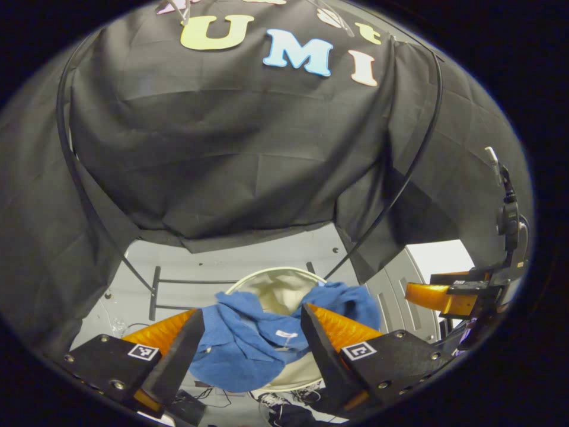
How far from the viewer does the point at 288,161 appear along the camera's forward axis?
0.896 m

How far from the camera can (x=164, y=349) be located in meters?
0.064

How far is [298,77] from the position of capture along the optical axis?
24.45 inches

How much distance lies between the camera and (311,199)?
3.729 ft

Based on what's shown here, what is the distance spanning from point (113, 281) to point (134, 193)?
613 millimetres

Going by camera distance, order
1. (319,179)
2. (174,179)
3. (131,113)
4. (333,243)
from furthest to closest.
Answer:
(333,243) → (319,179) → (174,179) → (131,113)

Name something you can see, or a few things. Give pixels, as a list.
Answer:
- round pale laundry hamper (282, 279)
- blue garment (252, 344)

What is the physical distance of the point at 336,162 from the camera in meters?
1.001

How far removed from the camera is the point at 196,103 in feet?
1.842

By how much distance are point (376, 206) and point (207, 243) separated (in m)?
1.170

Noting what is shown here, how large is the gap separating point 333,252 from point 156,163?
1.212m

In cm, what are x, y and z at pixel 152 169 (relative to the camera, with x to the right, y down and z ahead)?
(-58.7, -23.6, 67.9)

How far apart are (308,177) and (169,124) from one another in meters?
0.744

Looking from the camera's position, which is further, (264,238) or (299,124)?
(264,238)

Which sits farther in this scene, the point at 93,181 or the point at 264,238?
the point at 264,238

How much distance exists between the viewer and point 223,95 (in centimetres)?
58.3

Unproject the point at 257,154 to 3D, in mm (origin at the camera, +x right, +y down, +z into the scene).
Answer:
(-115, -306, 819)

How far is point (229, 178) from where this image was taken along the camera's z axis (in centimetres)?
85.6
